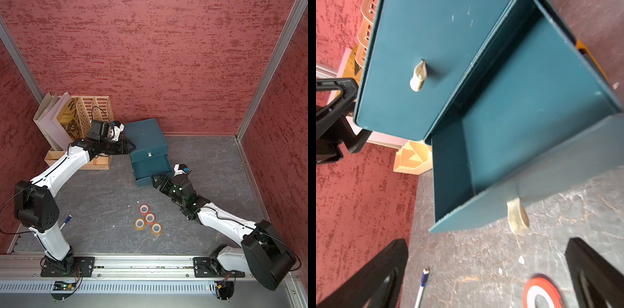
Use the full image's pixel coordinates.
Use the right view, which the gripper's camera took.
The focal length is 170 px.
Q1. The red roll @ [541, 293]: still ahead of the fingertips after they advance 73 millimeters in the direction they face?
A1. no

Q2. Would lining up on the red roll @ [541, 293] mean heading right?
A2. yes

